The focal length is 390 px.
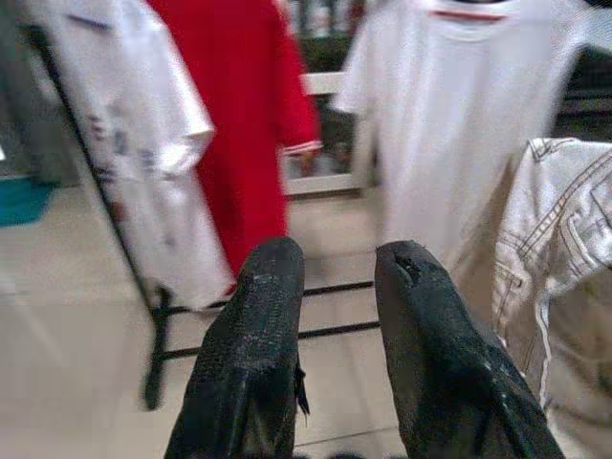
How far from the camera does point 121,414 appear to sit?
84.1cm

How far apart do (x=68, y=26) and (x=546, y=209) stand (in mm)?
631

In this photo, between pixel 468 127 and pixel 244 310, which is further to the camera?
pixel 468 127

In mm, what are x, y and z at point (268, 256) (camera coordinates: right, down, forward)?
(-9, 5, 82)

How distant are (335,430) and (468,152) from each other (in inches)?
24.87

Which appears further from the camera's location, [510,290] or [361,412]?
[361,412]

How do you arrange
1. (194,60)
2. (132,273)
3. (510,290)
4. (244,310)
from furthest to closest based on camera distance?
(132,273) → (194,60) → (510,290) → (244,310)

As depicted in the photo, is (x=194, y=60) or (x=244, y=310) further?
(x=194, y=60)

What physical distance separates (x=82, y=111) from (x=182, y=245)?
0.27 m

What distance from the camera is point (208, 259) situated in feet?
2.43

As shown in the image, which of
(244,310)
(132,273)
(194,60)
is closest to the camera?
(244,310)

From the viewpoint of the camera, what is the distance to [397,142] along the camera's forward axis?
77.2 cm

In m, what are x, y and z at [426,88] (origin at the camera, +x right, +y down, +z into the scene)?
(0.212, -0.259, 0.700)

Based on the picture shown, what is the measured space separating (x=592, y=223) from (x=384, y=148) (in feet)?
1.84

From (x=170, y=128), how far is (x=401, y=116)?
0.43 meters

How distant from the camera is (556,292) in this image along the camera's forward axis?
0.934 ft

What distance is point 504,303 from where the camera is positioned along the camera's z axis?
327 millimetres

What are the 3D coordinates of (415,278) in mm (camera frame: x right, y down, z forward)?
(21, 9, 76)

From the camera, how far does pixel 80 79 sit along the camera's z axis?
1.911 ft

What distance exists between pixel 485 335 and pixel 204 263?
0.72 meters

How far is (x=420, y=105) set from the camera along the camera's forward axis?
2.353 feet

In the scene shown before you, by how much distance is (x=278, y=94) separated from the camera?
52.4 centimetres

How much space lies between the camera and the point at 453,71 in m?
0.67
